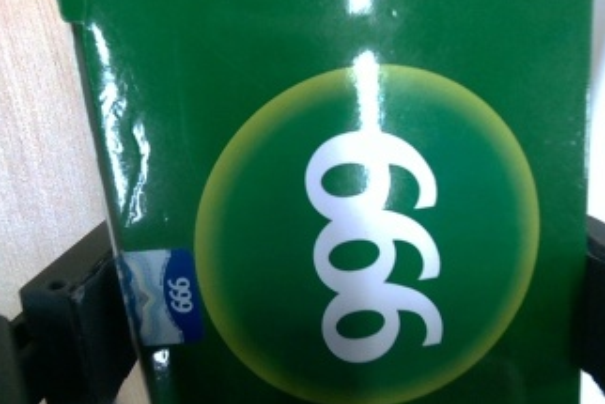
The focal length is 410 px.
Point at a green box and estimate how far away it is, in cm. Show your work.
Position in the image: (337, 115)
Endpoints: (108, 199), (585, 199)
Size in the image = 585 - 108 = 477 px
True size ≈ 6.5 cm
Depth = focal length · true size / size in the image = 410 · 6.5 / 477 = 5.6 cm
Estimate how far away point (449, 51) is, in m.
0.051
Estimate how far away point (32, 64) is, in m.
0.119
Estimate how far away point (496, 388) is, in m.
0.070
